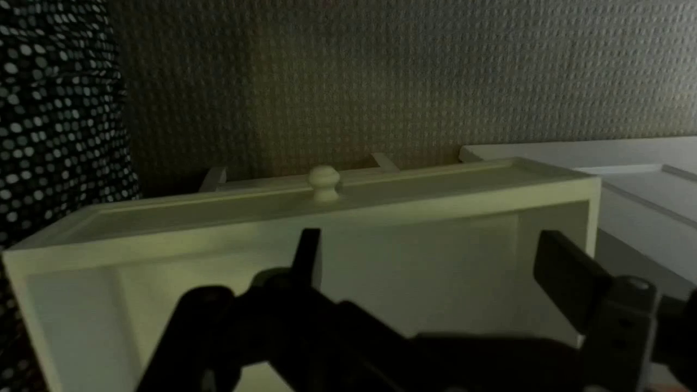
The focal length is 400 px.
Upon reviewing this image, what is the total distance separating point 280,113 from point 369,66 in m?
0.191

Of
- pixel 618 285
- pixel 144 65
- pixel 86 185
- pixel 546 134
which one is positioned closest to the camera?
pixel 618 285

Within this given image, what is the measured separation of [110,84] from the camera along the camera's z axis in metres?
0.262

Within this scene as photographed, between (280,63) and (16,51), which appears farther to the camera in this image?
(280,63)

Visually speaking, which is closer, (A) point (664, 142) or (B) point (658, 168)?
(B) point (658, 168)

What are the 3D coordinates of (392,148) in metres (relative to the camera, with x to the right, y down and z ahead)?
(0.087, -0.103, 0.828)

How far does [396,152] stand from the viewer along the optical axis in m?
0.832

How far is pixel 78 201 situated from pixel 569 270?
0.252m

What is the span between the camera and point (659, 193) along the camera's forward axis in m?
0.627

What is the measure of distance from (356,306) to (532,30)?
0.855 m

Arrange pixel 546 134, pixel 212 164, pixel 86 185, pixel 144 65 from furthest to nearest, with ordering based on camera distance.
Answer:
1. pixel 546 134
2. pixel 212 164
3. pixel 144 65
4. pixel 86 185

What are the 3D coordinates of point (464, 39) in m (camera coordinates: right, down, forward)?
(0.219, -0.306, 0.771)

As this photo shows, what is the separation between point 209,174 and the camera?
0.762m

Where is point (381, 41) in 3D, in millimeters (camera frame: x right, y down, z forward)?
(58, -292, 745)

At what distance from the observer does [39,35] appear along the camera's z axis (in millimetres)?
207

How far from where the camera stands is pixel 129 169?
0.287 m

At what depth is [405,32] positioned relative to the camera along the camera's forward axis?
0.747 meters

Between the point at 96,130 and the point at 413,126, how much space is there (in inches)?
25.40

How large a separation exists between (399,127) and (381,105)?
0.059 m

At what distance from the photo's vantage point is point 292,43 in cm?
72.1

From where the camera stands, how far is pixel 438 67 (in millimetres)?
782

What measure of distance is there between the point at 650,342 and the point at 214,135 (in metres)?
0.766
